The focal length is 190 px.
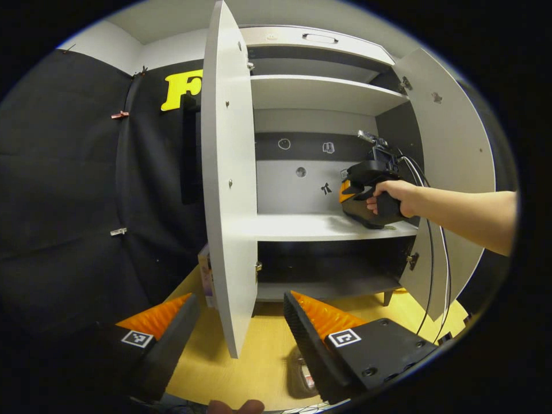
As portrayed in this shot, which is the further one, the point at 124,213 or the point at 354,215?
the point at 124,213

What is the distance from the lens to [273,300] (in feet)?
1.39

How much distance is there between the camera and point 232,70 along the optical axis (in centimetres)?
18.0

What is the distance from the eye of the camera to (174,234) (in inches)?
33.02

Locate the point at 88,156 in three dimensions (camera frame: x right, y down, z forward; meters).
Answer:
(-0.786, -0.266, 0.449)

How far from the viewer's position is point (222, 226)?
0.16 metres

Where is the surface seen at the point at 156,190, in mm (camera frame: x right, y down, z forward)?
(-592, -101, 774)

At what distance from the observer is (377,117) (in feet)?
1.88

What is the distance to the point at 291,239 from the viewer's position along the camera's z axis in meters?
0.41

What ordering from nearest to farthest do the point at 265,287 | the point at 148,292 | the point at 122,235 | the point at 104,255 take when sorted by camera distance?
1. the point at 265,287
2. the point at 104,255
3. the point at 122,235
4. the point at 148,292

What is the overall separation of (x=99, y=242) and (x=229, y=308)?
79.8 cm

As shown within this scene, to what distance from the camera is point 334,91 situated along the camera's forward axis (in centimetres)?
41.8

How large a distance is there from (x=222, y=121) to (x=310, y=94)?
1.483 ft

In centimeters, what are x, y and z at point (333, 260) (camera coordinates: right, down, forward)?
(21.6, 21.6, 62.8)

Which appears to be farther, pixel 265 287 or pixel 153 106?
pixel 153 106

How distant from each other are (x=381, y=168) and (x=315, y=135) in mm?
361

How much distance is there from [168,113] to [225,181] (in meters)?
0.92

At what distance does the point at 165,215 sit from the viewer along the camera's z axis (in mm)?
810

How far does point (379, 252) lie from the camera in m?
0.61

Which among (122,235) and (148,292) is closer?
(122,235)

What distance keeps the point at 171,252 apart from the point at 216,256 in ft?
2.84

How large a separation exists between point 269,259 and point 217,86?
615 mm

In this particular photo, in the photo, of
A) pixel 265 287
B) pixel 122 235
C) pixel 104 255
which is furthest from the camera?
pixel 122 235
